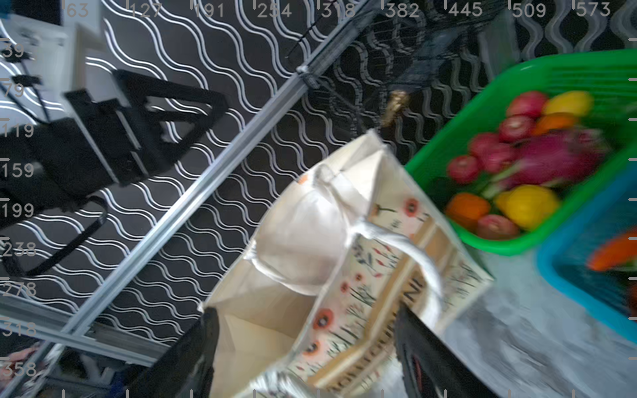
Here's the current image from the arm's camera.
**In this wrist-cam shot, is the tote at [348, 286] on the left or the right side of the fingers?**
Right

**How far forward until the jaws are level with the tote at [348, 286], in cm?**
13.8 centimeters

